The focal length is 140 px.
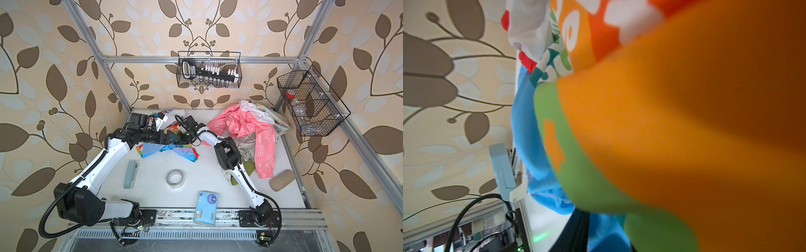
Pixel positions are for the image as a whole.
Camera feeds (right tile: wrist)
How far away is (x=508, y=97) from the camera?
17.53 inches

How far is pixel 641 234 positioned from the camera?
0.064 meters

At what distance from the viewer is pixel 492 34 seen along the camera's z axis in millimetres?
342

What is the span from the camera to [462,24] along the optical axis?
12.11 inches

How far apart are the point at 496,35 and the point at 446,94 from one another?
0.192 meters

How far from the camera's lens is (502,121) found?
1.566ft

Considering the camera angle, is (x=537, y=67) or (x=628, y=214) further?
(x=537, y=67)

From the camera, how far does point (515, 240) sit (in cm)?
39.3

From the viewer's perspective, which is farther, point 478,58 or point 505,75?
point 505,75

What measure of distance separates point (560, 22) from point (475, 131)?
52.6 centimetres

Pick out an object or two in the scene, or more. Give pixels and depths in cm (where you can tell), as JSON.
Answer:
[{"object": "side wall", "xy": [446, 131], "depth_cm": 40.5}, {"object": "cloth", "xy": [686, 131]}, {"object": "blue-grey bar", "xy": [502, 170], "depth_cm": 27.9}]

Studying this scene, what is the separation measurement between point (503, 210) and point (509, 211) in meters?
0.363

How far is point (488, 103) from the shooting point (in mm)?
425

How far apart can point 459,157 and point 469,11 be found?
417mm

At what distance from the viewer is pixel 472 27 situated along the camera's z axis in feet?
1.044

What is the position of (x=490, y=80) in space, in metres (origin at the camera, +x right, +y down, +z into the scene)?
(-0.327, -0.111, 0.394)

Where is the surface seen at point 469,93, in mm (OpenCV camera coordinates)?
(-377, -75, 384)

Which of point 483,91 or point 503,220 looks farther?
point 503,220
